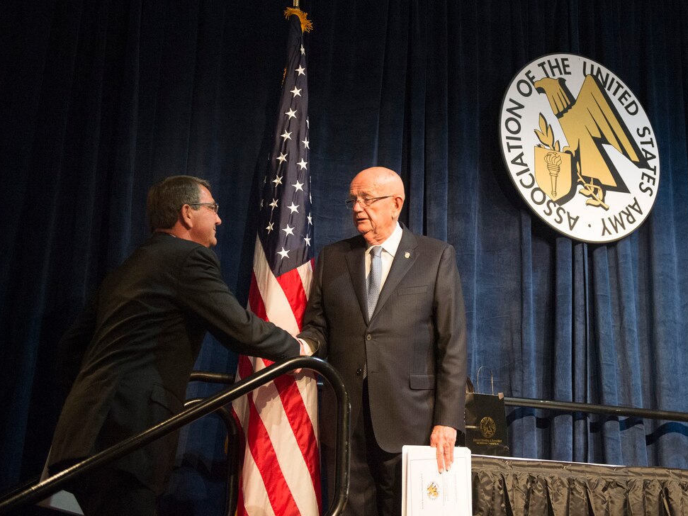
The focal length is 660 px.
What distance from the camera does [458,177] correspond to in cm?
349

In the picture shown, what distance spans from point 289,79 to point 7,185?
1318mm

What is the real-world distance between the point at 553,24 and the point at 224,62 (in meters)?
1.94

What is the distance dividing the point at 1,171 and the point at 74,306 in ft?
2.18

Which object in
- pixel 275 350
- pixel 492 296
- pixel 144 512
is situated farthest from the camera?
pixel 492 296

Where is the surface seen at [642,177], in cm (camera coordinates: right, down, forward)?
(166, -45, 370)

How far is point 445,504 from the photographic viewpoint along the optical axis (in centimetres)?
216

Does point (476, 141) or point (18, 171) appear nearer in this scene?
point (18, 171)

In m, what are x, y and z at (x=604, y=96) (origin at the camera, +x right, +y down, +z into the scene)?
(1.47, -0.91, 3.75)

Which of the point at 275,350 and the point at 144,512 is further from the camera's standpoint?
the point at 275,350

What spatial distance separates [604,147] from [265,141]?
188 centimetres

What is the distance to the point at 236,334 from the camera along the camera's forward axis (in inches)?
83.5

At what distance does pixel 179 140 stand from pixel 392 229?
1.20 metres

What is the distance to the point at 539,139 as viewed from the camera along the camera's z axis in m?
3.56

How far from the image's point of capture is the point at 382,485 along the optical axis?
2.32 metres

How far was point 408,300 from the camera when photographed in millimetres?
2451

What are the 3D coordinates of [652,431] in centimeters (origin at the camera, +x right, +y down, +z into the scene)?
(165, 92, 353)

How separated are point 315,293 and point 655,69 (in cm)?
275

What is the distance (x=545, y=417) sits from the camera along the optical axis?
11.1 ft

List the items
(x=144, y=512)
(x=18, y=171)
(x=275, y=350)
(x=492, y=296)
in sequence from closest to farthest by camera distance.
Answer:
(x=144, y=512) < (x=275, y=350) < (x=18, y=171) < (x=492, y=296)

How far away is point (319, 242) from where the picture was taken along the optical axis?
325 cm

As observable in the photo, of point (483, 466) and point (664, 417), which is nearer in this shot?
point (483, 466)

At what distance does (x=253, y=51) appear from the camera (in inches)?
134
